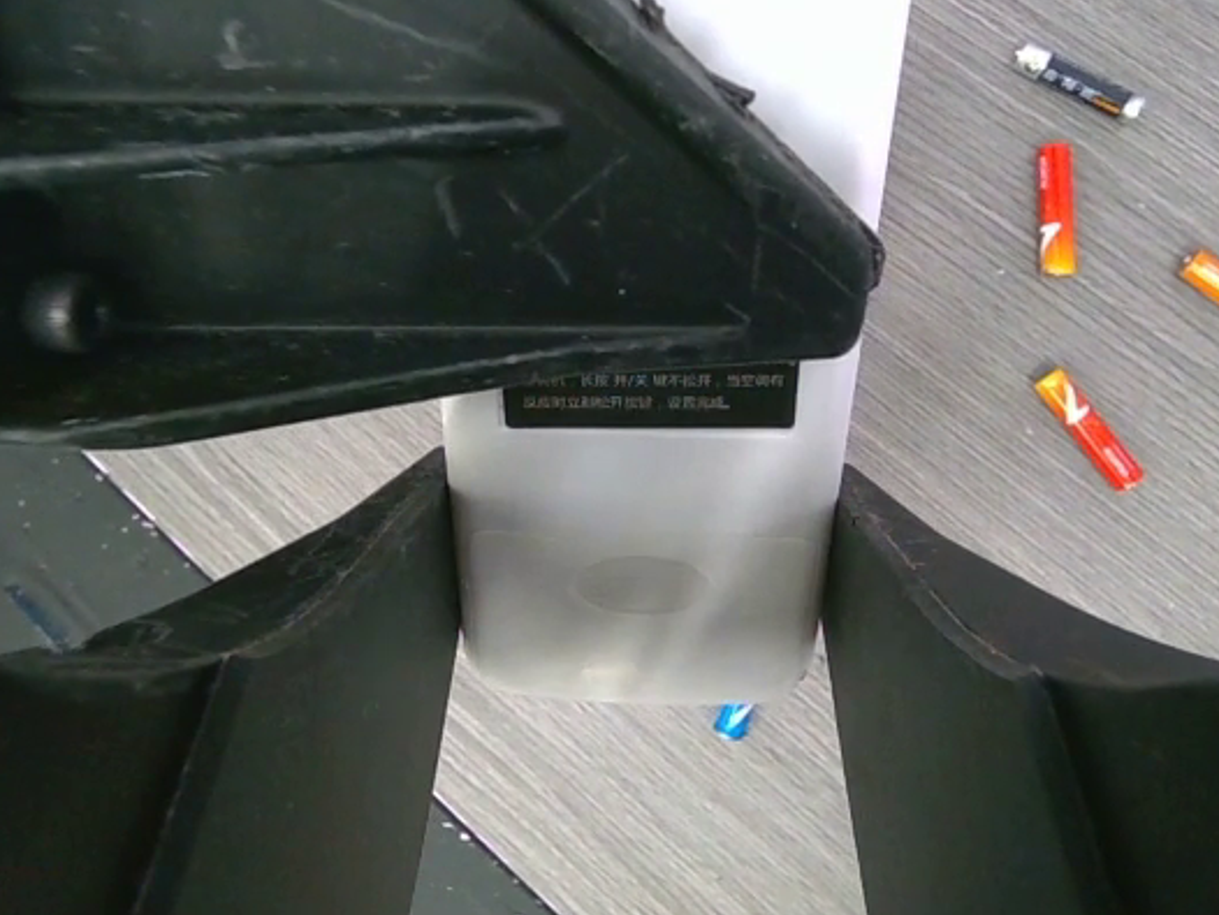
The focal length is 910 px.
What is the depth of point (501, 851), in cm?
31.9
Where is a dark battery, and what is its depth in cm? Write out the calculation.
Pixel: (1039, 63)
Edge pixels: (1015, 52), (1138, 112)
Span in the image = sqrt((1138 - 1015)^2 + (112 - 52)^2) = 137 px
True span ≈ 4.3 cm
Depth = focal length * true span / span in the image = 910 * 4.3 / 137 = 28.6 cm
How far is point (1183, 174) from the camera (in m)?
0.290
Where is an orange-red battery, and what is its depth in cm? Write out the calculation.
Pixel: (1060, 390)
Edge pixels: (1047, 376), (1133, 486)
Span in the image = sqrt((1133 - 1047)^2 + (486 - 376)^2) = 140 px
True span ≈ 4.2 cm
Depth = focal length * true span / span in the image = 910 * 4.2 / 140 = 27.3 cm
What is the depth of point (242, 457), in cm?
34.2
